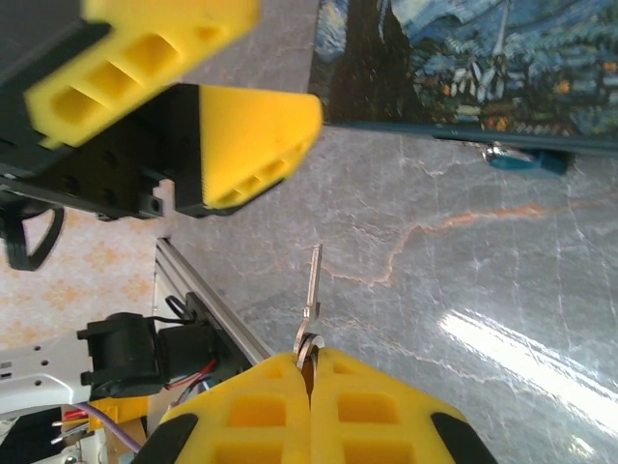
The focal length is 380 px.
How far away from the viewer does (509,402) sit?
0.607 feet

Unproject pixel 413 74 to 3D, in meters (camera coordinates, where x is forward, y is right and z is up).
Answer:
(0.137, 0.037, 0.056)

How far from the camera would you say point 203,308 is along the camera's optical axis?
0.502 m

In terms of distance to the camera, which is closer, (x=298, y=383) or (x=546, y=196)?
(x=298, y=383)

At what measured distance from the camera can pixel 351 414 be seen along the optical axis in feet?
0.238

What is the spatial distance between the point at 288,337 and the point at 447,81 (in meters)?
0.277

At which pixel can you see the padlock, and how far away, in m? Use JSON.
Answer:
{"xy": [526, 159], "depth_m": 0.149}

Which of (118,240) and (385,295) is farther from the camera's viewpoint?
(118,240)

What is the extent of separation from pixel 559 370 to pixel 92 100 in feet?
0.669

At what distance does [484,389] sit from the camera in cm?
19.5

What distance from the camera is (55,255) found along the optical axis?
0.634m

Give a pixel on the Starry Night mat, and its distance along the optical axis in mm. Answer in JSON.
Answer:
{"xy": [483, 58], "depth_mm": 115}

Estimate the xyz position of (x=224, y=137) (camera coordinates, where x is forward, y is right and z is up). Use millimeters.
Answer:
(163, -38, 39)

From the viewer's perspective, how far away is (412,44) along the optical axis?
0.449 ft

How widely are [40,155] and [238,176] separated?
0.239 ft

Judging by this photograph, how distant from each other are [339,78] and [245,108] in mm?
45

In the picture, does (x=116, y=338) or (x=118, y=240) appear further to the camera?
(x=118, y=240)

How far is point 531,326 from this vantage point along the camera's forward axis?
176mm

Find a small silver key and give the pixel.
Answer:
[314, 284]

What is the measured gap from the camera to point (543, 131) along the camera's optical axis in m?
0.102
